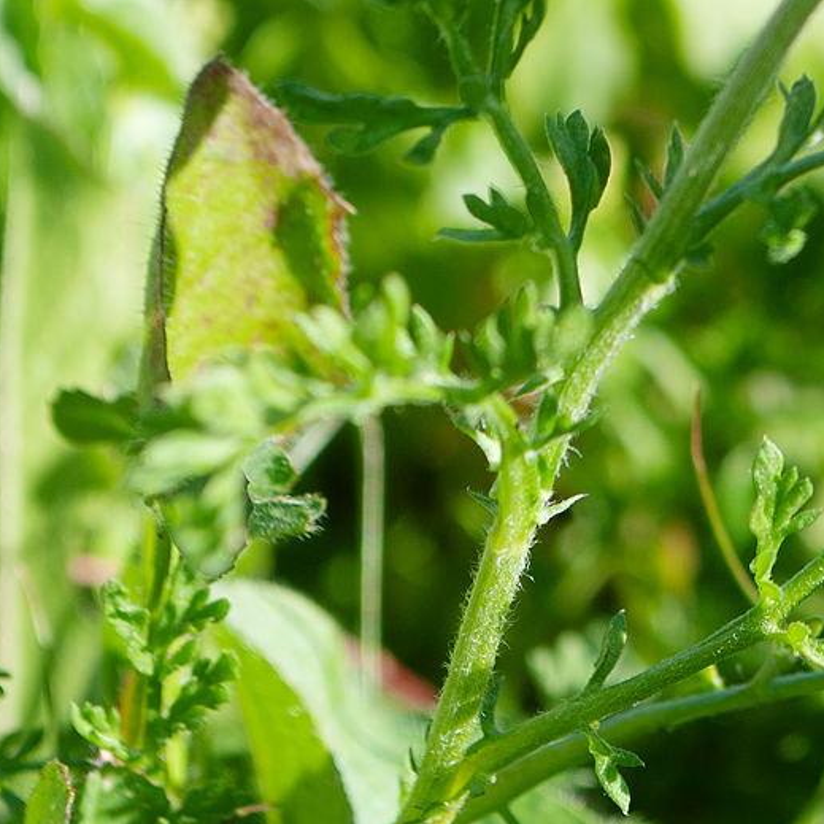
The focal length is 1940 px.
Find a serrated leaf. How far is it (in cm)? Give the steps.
Location: (238, 231)
Endpoints: (223, 351), (254, 88)
Apparent size = sqrt((254 - 223)^2 + (351 - 88)^2) = 265 px
Real size ≈ 2.1 cm
Distance from the camera = focal length * real size / apparent size = 1940 * 2.1 / 265 = 15.4 cm
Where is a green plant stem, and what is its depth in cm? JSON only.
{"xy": [772, 693], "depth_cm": 15.1}
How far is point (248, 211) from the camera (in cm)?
15.8
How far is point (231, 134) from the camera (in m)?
0.156
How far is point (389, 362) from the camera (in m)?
0.129
